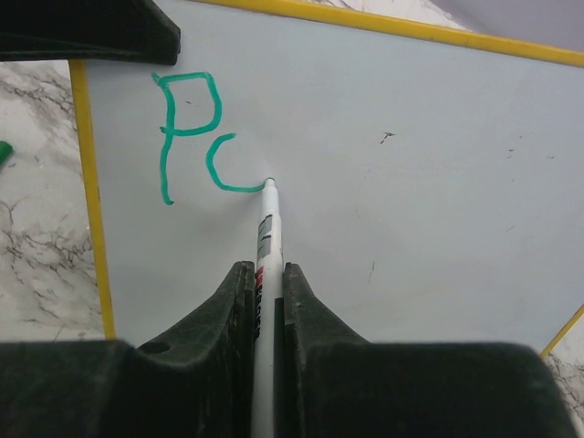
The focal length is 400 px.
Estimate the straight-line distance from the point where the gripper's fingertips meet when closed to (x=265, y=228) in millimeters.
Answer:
20

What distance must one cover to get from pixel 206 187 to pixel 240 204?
1.9 cm

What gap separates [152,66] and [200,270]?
0.110 meters

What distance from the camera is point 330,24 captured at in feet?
0.511

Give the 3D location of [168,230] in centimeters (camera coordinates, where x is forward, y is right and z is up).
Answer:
(19.9, -6.3, -0.6)

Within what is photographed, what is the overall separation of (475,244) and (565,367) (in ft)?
0.924

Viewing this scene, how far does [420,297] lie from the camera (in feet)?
0.880

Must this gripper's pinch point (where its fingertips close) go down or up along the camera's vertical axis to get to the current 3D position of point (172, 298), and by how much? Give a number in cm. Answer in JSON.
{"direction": "down", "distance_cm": 2.6}

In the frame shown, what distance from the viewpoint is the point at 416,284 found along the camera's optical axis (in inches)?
10.20

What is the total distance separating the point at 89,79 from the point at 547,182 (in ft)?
0.786

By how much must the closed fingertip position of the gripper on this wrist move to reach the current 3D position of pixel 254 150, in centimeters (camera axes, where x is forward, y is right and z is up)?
(3.3, -1.0, 5.2)

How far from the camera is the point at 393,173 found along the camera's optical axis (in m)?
0.204

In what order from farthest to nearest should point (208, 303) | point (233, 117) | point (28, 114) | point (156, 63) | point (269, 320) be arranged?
point (28, 114)
point (233, 117)
point (156, 63)
point (269, 320)
point (208, 303)

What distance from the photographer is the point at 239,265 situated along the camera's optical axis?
137 mm

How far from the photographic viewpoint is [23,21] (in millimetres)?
123

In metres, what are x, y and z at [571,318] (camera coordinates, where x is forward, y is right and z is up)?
(0.315, 0.224, -0.079)

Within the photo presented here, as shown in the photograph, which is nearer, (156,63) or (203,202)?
(156,63)

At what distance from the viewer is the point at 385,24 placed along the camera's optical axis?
0.160 metres

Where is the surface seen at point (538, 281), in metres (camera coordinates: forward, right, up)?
(0.281, 0.176, -0.045)

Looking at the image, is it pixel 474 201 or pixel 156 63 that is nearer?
pixel 156 63

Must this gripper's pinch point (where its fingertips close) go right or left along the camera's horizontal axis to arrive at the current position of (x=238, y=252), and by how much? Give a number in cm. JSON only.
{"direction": "left", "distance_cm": 2.2}

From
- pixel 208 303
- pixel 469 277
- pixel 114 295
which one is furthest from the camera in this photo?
pixel 469 277

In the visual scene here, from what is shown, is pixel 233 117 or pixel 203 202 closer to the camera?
pixel 233 117

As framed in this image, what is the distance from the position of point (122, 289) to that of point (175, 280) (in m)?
0.029

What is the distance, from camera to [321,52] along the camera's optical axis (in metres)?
0.161

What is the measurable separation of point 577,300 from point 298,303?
0.300 meters

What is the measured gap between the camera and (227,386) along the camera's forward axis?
7.2cm
